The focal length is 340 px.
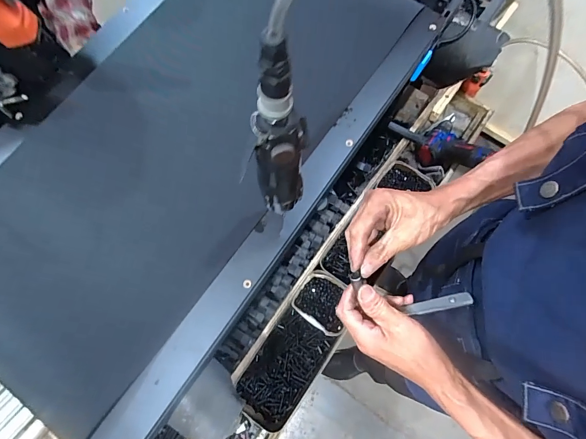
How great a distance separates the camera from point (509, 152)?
0.399m

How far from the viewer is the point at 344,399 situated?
125.1cm

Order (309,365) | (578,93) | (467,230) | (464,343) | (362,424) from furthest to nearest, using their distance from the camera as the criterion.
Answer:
(362,424)
(578,93)
(309,365)
(467,230)
(464,343)

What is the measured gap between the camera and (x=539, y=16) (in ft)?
3.220

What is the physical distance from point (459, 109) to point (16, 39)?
0.963 metres

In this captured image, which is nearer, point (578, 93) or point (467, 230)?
point (467, 230)

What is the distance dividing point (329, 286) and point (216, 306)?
1.091 ft

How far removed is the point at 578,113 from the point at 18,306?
29.78 inches

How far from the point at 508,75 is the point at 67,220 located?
4.536 ft

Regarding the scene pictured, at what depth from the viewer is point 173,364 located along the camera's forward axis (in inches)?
17.85

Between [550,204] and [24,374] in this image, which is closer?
[550,204]

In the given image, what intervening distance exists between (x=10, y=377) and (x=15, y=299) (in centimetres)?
10.3

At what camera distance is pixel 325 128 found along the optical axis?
0.927 metres

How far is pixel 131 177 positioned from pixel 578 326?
1.876 feet

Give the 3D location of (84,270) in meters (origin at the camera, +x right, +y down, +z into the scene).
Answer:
(-0.317, 0.077, 0.526)

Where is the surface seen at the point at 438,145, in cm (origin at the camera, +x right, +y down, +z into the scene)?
(35.9, -18.2, 84.4)

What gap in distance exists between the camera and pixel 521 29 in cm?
101.2

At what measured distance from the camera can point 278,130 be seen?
0.278 meters

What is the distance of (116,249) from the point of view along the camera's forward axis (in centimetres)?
54.4

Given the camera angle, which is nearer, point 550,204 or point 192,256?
point 550,204

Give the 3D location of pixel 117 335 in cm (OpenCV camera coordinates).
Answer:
(-26.0, 17.2, 51.4)

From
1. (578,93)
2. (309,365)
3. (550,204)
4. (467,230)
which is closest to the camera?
(550,204)

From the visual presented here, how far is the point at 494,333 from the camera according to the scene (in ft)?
1.163
